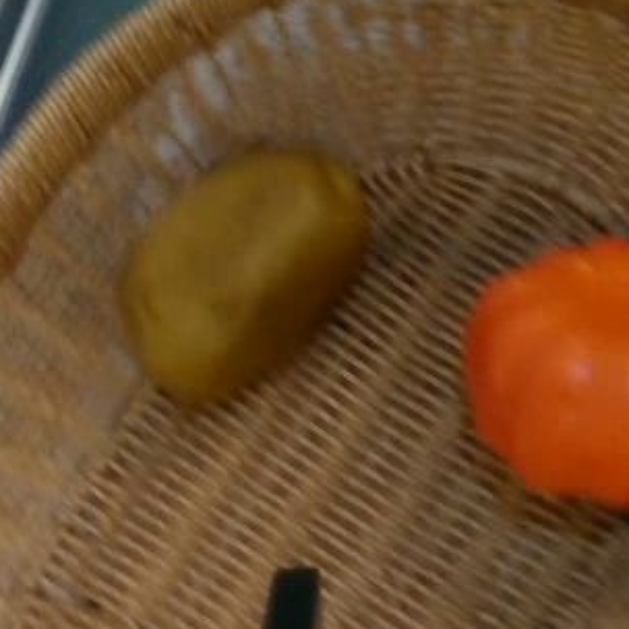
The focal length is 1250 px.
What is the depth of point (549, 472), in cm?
33.8
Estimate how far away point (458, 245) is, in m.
0.42
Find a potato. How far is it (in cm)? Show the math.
Pixel: (243, 263)
Endpoints: (135, 349), (358, 182)
Size in the image = √((358 - 135)² + (349 - 182)²) = 279 px
Real size ≈ 8.6 cm
Depth = focal length × real size / size in the image = 1250 × 8.6 / 279 = 38.5 cm
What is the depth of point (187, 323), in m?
0.38
